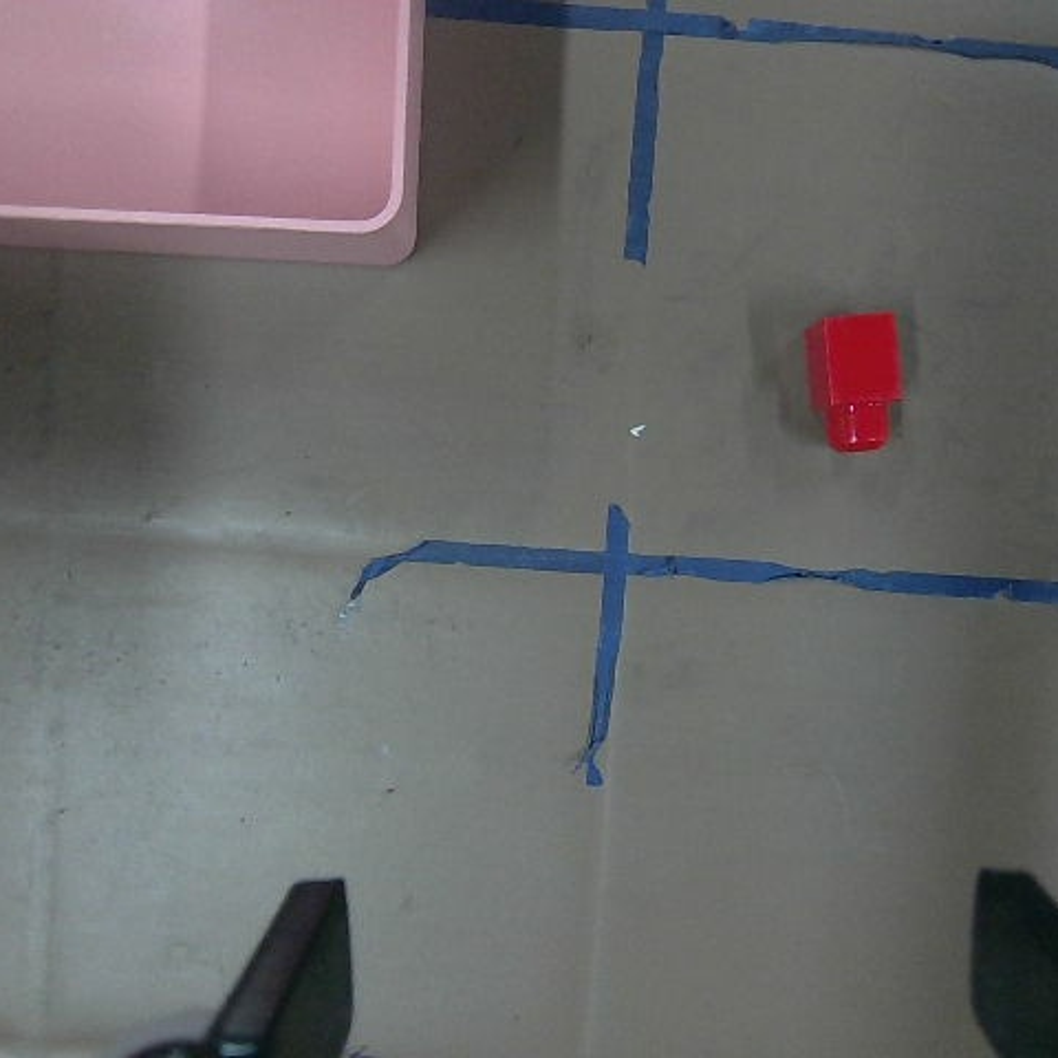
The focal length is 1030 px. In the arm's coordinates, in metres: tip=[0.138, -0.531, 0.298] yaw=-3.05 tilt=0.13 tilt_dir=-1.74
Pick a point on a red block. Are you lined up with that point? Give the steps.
Red block: at (856, 375)
Going straight down, the gripper lands at: (587, 666)
Error right in the picture ≈ 0.114 m
Error up in the picture ≈ 0.123 m
Picture right, in the arm's axes = (cos(yaw), sin(yaw)) = (cos(-3.05), sin(-3.05)) = (-0.996, -0.091)
Picture up, in the arm's axes = (-sin(yaw), cos(yaw)) = (0.091, -0.996)
Move = error right × picture right + error up × picture up = 0.114 × (-0.996, -0.091) + 0.123 × (0.091, -0.996) = (-0.102, -0.133) m
Target = tip + move = (0.138, -0.531) + (-0.102, -0.133) = (0.036, -0.664) m
Distance to move = √((-0.102)² + (-0.133)²) = 0.168 m
Lined up (within 0.02 m)? 0.168 ≥ 0.02, so no
